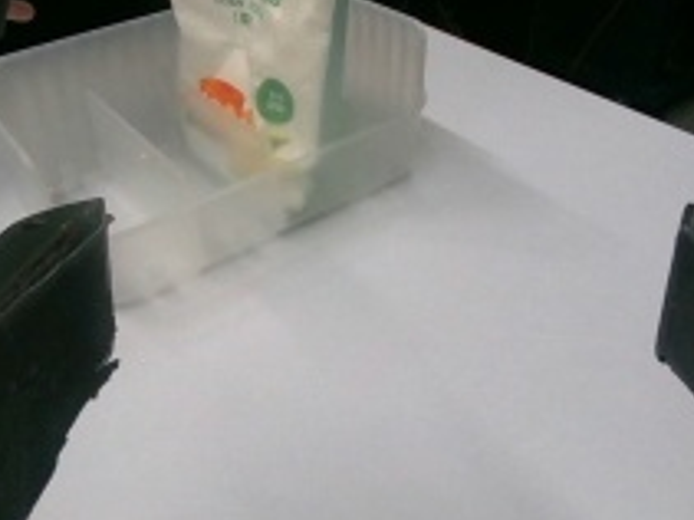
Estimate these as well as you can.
Depth estimate for the bag at pixel [261, 27], please. Give it in metres.
Answer: About 0.37m.
Along the viewing direction, how far away is the container at pixel [97, 146] (metres)?
Answer: About 0.44m.
distance camera the surface at [64, 255]
Give it in metres.
Answer: About 0.08m.
How much distance separates the camera from the surface at [238, 195] (metres)?
Answer: About 0.36m.
In this picture, how far from the camera is the surface at [409, 130] (metres)?
Answer: About 0.42m.
How far away does the surface at [652, 393] sit from the point where this was shot (metres)?
Answer: About 0.32m.
Determine the distance from the bag at pixel [261, 27] to the surface at [261, 297]. Give it in metres.
Answer: About 0.14m.
Is the surface at [261, 297] less than 0.53m out from the lens?
Answer: Yes.
